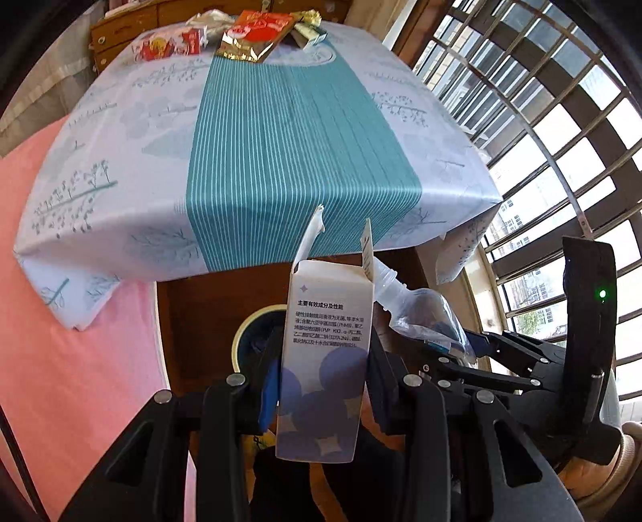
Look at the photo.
- When you look at this photo, can you tell me which of the two, point x=394, y=197 or point x=384, y=113, is positioned farther away from the camera that took it? Format: JSON
- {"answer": "point x=384, y=113"}
- how far between point x=311, y=283 and point x=384, y=113
[cm] Format: JSON
- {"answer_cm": 30}
- Depth estimate for point x=217, y=266, please. [cm] Format: JSON
- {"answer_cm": 28}
- Point x=311, y=283 — depth in cm? Format: JSON
- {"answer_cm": 10}
- How far does point x=141, y=331 lie from the point of view of this shot in cm? Format: JSON
- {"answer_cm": 33}
- depth check: point x=365, y=130 beyond point x=332, y=393? Format: JSON
- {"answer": true}
